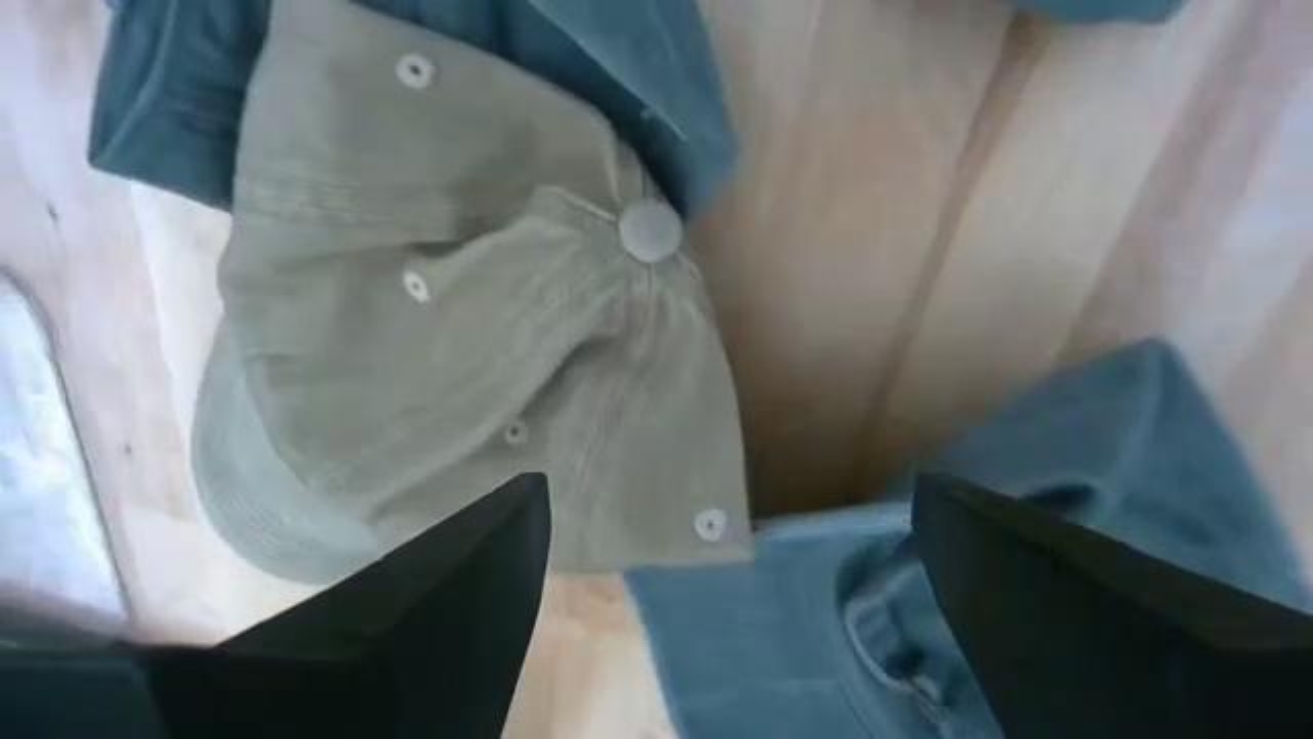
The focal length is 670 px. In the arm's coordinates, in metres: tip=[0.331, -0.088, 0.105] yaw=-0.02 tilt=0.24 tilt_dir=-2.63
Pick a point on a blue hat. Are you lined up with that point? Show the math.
Blue hat: pixel (1067, 473)
Where the gripper would land: (769, 274)
Gap right in the image: about 0.074 m
Gap up in the image: about -0.024 m
Image right, in the arm's axes = (cos(yaw), sin(yaw)) = (cos(-0.02), sin(-0.02)) = (1.000, -0.020)
Image up, in the arm's axes = (-sin(yaw), cos(yaw)) = (0.020, 1.000)
Move = gap right * image right + gap up * image up = 0.074 * (1.000, -0.020) + (-0.024) * (0.020, 1.000) = (0.074, -0.025) m
Target = tip + move = (0.331, -0.088) + (0.074, -0.025) = (0.405, -0.113) m
Length of the move = sqrt(0.074^2 + (-0.025)^2) = 0.078 m
Lined up (within 0.02 m)? 0.078 >= 0.02, so no
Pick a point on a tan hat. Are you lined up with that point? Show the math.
Tan hat: pixel (472, 349)
Where the gripper would land: (769, 274)
Gap right in the image: about -0.081 m
Gap up in the image: about -0.013 m
Image right, in the arm's axes = (cos(yaw), sin(yaw)) = (cos(-0.02), sin(-0.02)) = (1.000, -0.020)
Image up, in the arm's axes = (-sin(yaw), cos(yaw)) = (0.020, 1.000)
Move = gap right * image right + gap up * image up = -0.081 * (1.000, -0.020) + (-0.013) * (0.020, 1.000) = (-0.081, -0.011) m
Target = tip + move = (0.331, -0.088) + (-0.081, -0.011) = (0.250, -0.099) m
Length of the move = sqrt((-0.081)^2 + (-0.011)^2) = 0.082 m
Lined up (within 0.02 m)? 0.082 >= 0.02, so no
